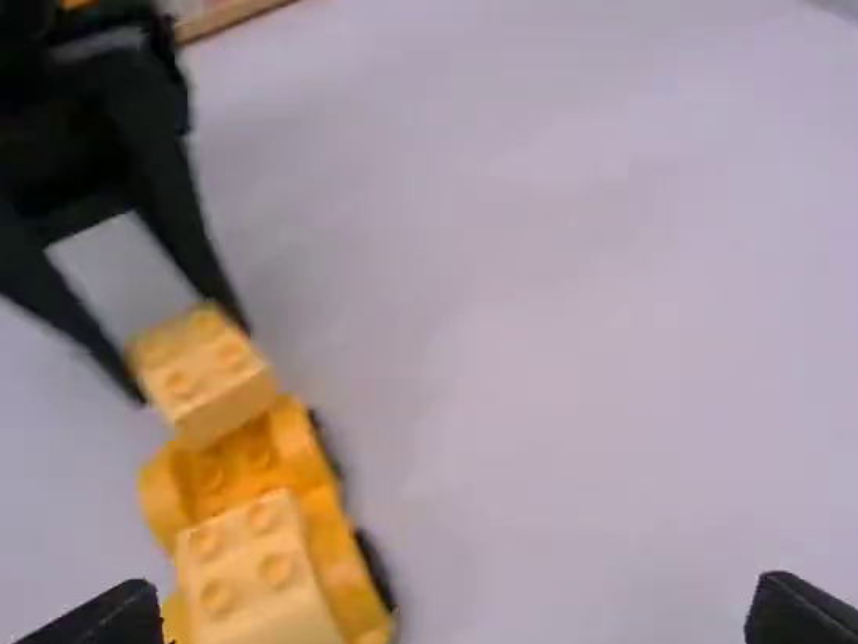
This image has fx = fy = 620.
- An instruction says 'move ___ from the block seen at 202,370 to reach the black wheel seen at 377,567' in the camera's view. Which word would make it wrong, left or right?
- left
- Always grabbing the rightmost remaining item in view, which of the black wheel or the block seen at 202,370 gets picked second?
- the block
